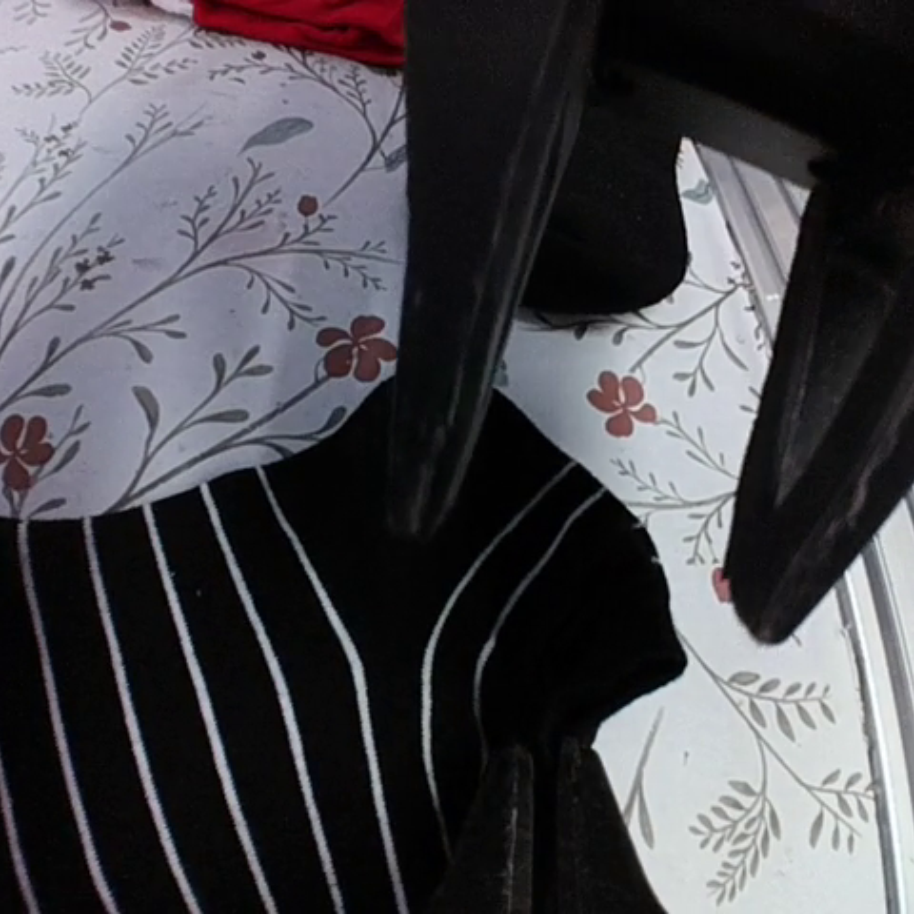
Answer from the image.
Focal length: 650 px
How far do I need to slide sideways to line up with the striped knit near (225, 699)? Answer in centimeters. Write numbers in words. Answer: Five centimetres left
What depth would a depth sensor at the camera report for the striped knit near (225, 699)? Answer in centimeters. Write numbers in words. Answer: Nine centimetres
